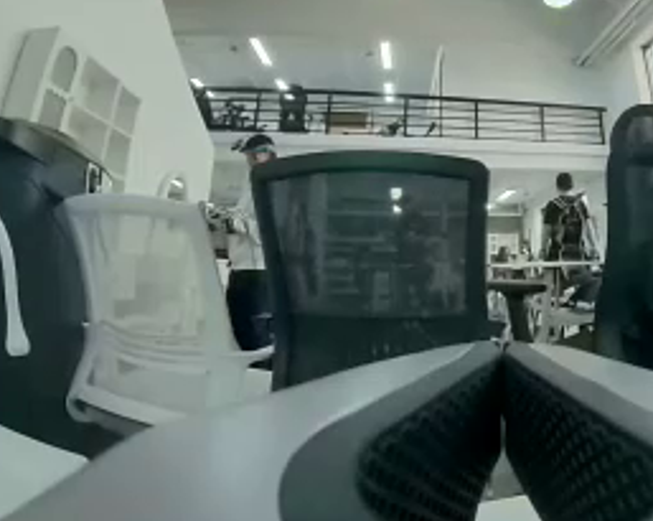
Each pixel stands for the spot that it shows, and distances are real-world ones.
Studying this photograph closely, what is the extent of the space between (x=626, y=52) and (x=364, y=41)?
13.870ft

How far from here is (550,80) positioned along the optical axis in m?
4.911

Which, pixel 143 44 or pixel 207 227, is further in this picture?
pixel 143 44

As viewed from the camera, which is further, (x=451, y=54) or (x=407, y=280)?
(x=451, y=54)

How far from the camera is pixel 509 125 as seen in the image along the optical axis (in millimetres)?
5090

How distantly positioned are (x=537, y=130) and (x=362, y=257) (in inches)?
217.61

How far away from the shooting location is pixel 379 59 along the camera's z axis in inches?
222.63

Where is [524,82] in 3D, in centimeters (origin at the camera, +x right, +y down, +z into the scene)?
(297.5, -276.3, 502.9)

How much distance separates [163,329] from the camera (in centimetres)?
92.9

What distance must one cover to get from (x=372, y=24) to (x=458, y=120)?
83.27 inches

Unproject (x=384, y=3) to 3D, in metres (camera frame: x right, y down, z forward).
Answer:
(0.645, -3.983, 5.245)

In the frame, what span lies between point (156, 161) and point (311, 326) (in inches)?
120.44

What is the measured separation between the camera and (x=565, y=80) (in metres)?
4.845

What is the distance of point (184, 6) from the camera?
591.2 centimetres

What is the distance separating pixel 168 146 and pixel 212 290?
10.686 feet

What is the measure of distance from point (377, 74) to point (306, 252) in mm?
5753

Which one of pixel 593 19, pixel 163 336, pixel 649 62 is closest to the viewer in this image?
pixel 163 336

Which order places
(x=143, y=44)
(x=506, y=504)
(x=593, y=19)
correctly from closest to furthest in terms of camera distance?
(x=506, y=504)
(x=143, y=44)
(x=593, y=19)

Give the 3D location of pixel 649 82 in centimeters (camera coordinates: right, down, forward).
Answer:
(455.9, -247.2, 380.7)

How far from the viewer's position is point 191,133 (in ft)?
13.928

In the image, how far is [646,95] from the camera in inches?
150.45

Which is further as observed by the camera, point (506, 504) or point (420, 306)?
point (420, 306)

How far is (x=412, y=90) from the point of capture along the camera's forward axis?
5.682 metres
